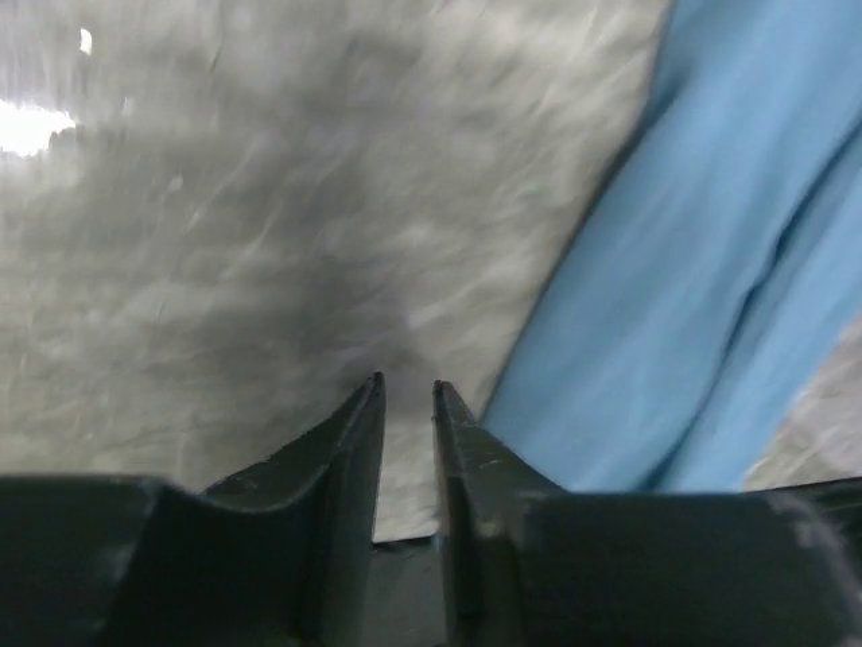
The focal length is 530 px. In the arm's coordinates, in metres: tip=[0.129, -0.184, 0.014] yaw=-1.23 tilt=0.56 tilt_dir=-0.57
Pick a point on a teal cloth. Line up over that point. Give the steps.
Teal cloth: at (705, 289)
Going straight down, the gripper lands at: (399, 376)
Gap right in the image ~ 0.109 m
Gap up in the image ~ 0.011 m
Image right, in the arm's axes = (cos(yaw), sin(yaw)) = (cos(-1.23), sin(-1.23)) = (0.334, -0.942)
Image up, in the arm's axes = (-sin(yaw), cos(yaw)) = (0.942, 0.334)
Move = gap right * image right + gap up * image up = 0.109 * (0.334, -0.942) + 0.011 * (0.942, 0.334) = (0.047, -0.099) m
New position = tip + move = (0.129, -0.184) + (0.047, -0.099) = (0.176, -0.283) m
Distance to move = sqrt(0.047**2 + (-0.099)**2) = 0.110 m
Lined up to begin with (within 0.02 m)? 0.110 >= 0.02, so no
